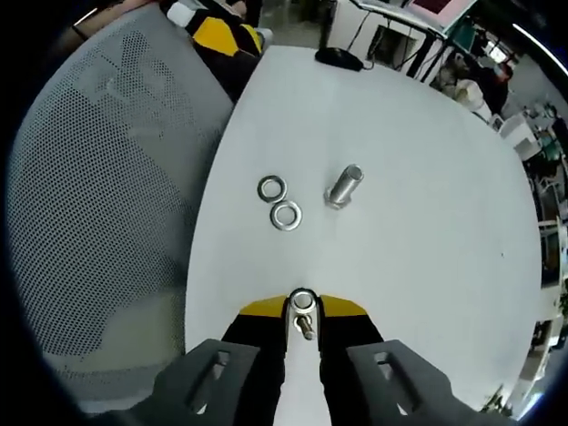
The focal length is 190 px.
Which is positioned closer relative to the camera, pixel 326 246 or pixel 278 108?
pixel 326 246

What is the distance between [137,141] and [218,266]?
0.169 meters

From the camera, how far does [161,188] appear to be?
193 millimetres

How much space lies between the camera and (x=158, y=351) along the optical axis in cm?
16.5

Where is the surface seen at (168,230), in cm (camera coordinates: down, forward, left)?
(2.2, 20.7, 14.2)

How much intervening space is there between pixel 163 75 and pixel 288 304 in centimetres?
27.0

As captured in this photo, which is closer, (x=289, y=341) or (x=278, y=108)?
(x=289, y=341)

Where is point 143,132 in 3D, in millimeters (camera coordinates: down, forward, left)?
(-88, 157, 157)

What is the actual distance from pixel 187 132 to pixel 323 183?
0.634 feet

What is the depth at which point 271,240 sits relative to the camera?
217 mm

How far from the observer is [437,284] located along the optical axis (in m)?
0.200

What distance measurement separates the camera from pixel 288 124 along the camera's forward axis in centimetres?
26.9

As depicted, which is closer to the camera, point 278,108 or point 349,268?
point 349,268

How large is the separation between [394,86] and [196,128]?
0.438 meters

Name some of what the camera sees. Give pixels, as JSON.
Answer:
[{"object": "threaded stud", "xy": [305, 324]}]

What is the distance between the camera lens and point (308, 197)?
234 mm

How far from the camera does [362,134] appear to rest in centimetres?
27.0

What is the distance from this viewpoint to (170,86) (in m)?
0.170
